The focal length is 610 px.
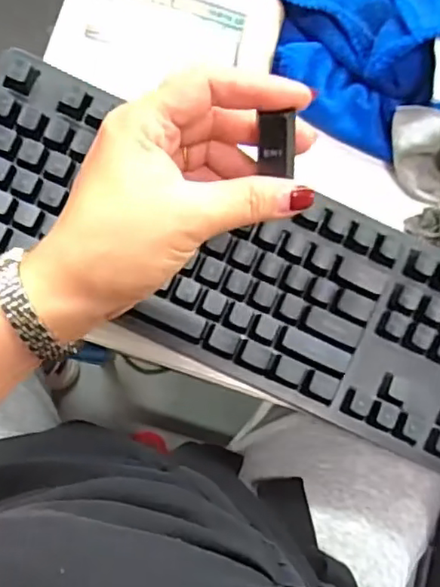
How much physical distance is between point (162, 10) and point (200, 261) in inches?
7.77

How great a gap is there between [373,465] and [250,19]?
1.105ft

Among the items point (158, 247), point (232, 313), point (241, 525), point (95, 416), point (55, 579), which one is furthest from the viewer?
point (95, 416)

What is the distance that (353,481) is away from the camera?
460mm

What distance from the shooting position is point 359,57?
44.6cm

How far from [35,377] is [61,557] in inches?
16.01

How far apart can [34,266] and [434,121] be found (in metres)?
0.294

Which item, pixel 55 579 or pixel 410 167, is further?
pixel 410 167

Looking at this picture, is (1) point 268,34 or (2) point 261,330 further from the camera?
(1) point 268,34

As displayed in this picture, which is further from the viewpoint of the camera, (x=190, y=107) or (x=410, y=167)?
(x=410, y=167)

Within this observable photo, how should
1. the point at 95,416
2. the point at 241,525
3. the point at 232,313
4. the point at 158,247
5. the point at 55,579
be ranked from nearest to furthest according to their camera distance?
the point at 55,579, the point at 158,247, the point at 241,525, the point at 232,313, the point at 95,416

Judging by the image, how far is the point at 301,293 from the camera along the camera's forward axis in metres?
0.409

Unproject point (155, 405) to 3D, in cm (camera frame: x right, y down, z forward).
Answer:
(-11.9, 20.6, 108.4)

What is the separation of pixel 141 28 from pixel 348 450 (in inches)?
13.77

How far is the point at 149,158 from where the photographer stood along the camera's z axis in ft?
0.887

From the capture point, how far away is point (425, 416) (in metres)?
0.413

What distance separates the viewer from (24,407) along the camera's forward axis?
0.536m

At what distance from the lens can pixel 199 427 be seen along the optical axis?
1074 millimetres

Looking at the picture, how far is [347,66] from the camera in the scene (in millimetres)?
453

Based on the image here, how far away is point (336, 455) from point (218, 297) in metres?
0.167

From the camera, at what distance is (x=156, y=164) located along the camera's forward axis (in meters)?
0.271

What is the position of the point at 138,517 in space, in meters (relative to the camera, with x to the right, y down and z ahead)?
(-0.037, 0.103, 0.264)

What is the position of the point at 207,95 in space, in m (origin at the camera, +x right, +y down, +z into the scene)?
(-0.006, -0.084, 0.277)
